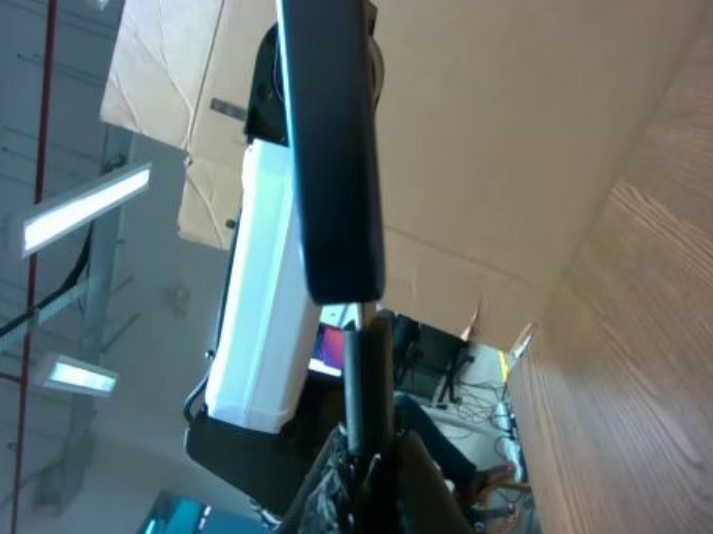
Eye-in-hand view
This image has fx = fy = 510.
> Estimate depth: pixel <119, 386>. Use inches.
In this image, the depth of pixel <119, 386> is roughly 201.5 in.
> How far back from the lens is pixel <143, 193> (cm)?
From the lens, pixel <143, 193> is about 441.3 cm away.
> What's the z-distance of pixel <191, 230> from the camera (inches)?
Along the camera's viewing axis, pixel <191, 230> is 37.9 in out.
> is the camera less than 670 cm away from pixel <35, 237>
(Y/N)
Y
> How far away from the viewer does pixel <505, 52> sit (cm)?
Along the camera's viewing axis, pixel <505, 52> is 75.9 cm out.
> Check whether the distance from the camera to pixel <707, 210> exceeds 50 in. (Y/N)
N
